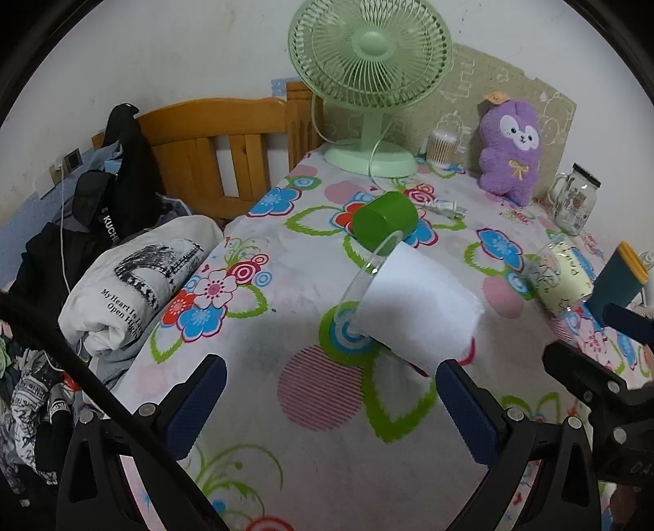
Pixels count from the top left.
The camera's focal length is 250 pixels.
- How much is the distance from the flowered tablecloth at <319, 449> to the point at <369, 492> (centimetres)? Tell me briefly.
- That's roughly 4.2 centimeters.
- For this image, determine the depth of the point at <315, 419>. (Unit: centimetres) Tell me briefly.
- Estimated at 14.3 centimeters.
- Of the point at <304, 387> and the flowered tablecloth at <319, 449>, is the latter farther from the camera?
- No.
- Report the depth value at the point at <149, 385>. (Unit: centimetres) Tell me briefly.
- I'd estimate 14.4 centimeters.
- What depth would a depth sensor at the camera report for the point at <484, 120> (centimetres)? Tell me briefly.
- Roughly 33.9 centimeters from the viewpoint.
